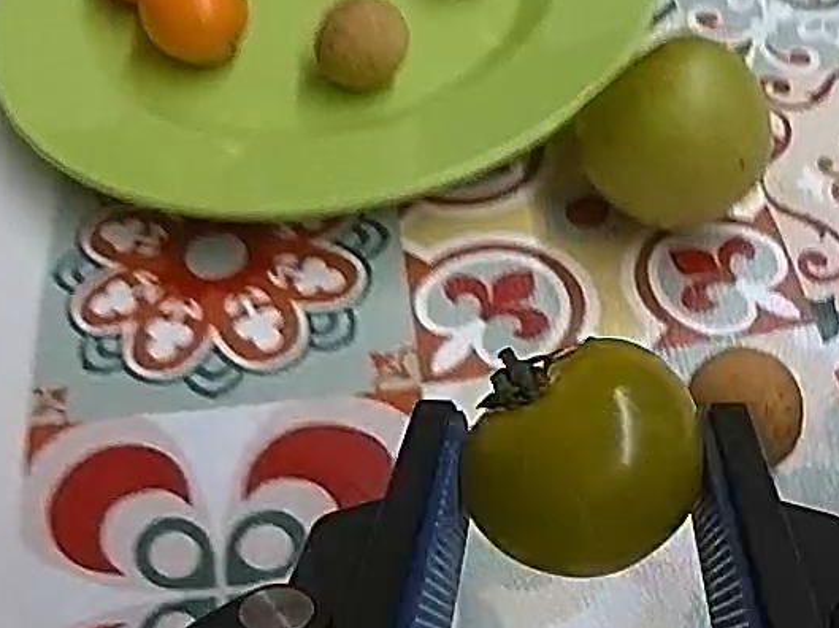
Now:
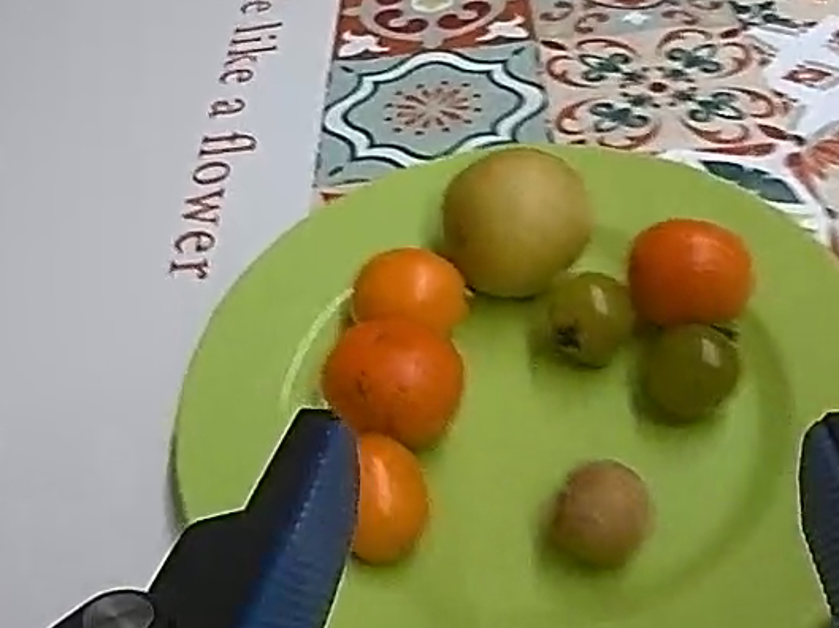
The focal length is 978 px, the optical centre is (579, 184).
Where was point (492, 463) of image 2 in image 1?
[272, 24]
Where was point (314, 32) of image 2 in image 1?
out of view
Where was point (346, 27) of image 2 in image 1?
out of view
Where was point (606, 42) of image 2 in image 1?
out of view
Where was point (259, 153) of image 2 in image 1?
out of view
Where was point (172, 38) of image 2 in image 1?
out of view
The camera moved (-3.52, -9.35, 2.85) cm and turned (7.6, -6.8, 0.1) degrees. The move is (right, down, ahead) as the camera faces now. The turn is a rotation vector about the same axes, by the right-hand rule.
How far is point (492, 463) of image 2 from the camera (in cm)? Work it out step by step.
In image 1: (272, 24)
Lens distortion: too large to triangulate
Estimated depth ≈ 28.2 cm
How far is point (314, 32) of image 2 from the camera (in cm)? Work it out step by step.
In image 1: out of view, so can't triangulate
Estimated depth ≈ 47.6 cm
